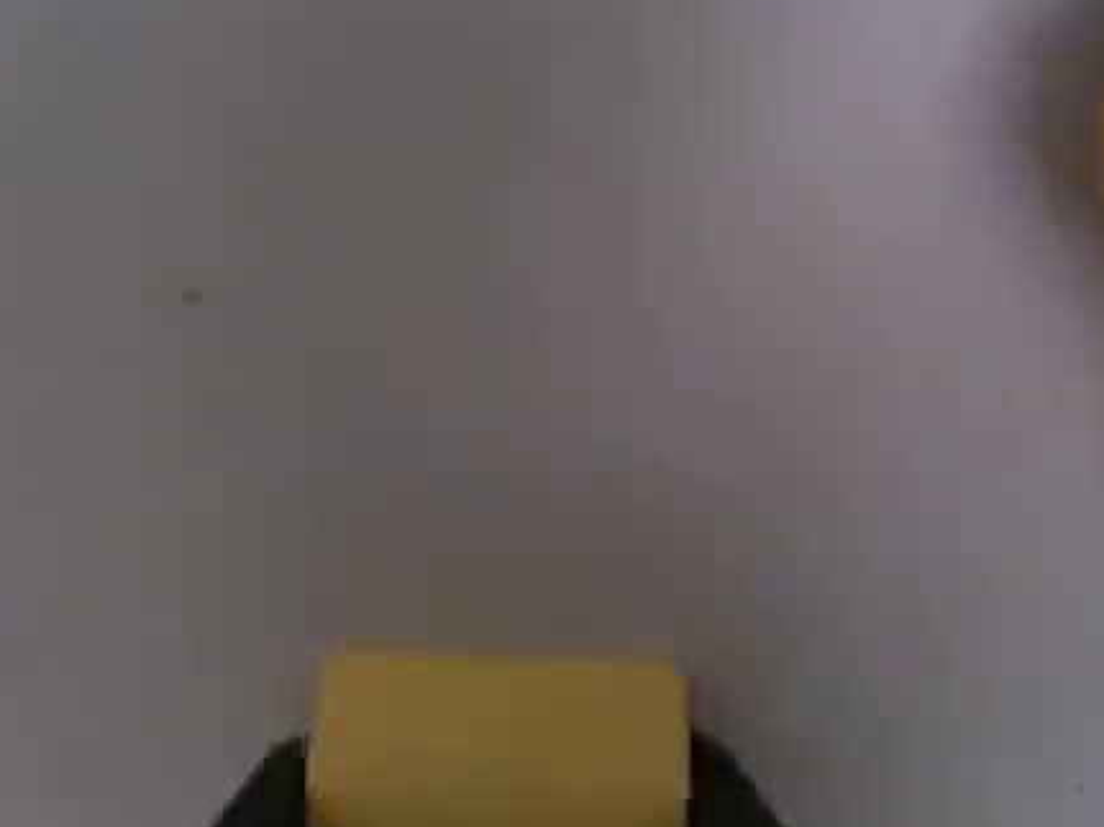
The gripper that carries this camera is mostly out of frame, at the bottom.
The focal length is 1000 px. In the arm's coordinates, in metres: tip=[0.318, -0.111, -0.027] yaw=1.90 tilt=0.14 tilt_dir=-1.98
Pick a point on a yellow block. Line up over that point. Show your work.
Yellow block: at (495, 779)
Where the gripper would land: (495, 802)
Error right in the picture ≈ 0.001 m
Error up in the picture ≈ 0.013 m
Picture right, in the arm's axes = (cos(yaw), sin(yaw)) = (cos(1.90), sin(1.90)) = (-0.323, 0.946)
Picture up, in the arm's axes = (-sin(yaw), cos(yaw)) = (-0.946, -0.323)
Move = error right × picture right + error up × picture up = 0.001 × (-0.323, 0.946) + 0.013 × (-0.946, -0.323) = (-0.013, -0.003) m
New position = tip + move = (0.318, -0.111) + (-0.013, -0.003) = (0.305, -0.114) m
Length of the move = √((-0.013)² + (-0.003)²) = 0.013 m
Lined up already (within 0.02 m)? 0.013 < 0.02, so yes
